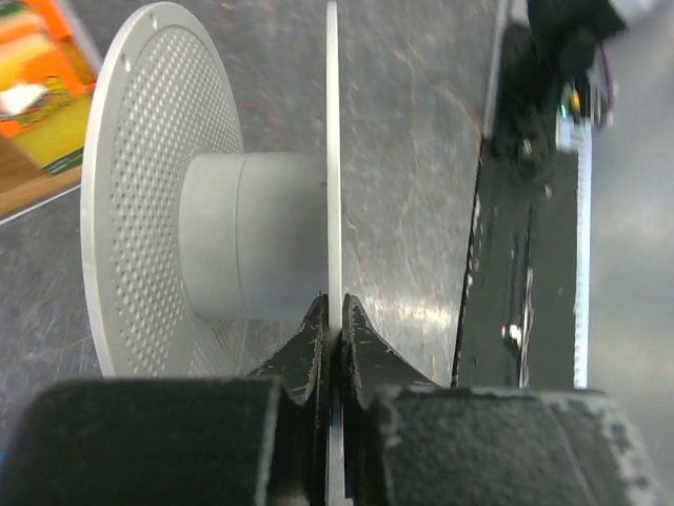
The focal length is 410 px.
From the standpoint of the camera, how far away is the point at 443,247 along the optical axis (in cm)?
42.2

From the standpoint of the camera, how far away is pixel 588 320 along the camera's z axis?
410mm

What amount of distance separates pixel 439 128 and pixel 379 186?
104 millimetres

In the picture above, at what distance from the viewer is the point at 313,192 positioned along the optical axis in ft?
0.56

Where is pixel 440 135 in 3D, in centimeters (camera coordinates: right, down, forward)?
(10.9, -13.3, 46.3)

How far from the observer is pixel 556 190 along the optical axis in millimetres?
451

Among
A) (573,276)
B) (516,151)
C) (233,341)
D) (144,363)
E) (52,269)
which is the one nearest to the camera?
(144,363)

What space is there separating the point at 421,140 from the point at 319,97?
0.408ft

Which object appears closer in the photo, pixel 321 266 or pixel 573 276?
pixel 321 266

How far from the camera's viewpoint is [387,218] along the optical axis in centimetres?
42.6

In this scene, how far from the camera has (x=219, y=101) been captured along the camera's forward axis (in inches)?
8.16

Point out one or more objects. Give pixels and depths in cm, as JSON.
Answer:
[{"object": "thin flange", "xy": [332, 158], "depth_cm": 11.2}]

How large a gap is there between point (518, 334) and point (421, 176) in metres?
0.19

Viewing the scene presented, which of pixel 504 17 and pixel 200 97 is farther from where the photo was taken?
pixel 504 17

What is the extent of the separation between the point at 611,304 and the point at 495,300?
12.4 centimetres

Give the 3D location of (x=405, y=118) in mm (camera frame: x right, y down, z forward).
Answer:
(70, -153, 466)

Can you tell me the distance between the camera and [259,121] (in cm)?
44.7

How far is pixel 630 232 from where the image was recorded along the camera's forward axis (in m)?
0.45
